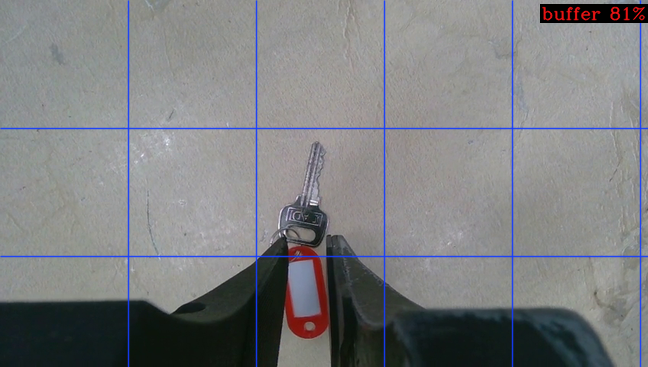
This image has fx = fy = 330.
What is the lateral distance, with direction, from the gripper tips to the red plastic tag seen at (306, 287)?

0.3cm left

